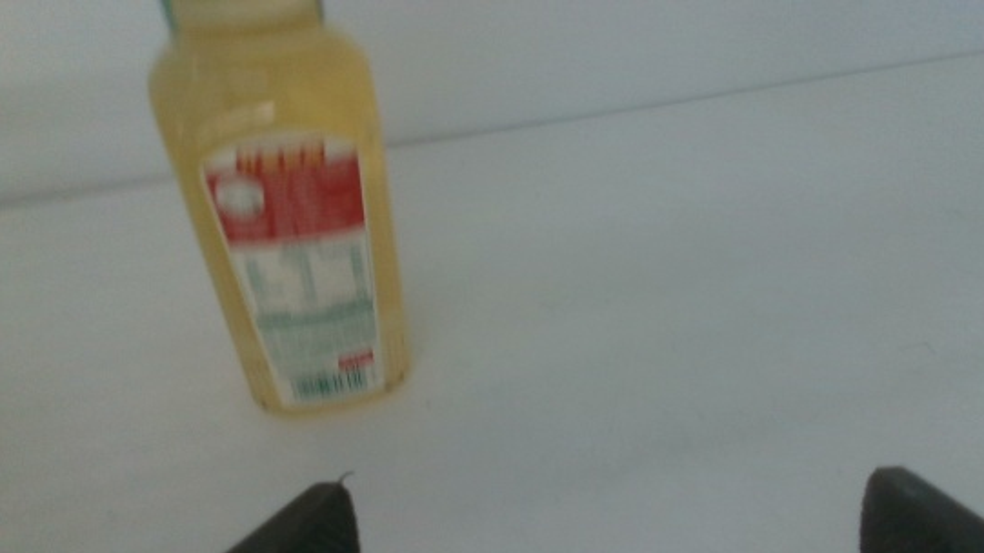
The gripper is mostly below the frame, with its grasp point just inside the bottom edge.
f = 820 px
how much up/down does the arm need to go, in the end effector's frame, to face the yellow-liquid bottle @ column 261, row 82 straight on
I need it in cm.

I'd say 5.4 centimeters up.

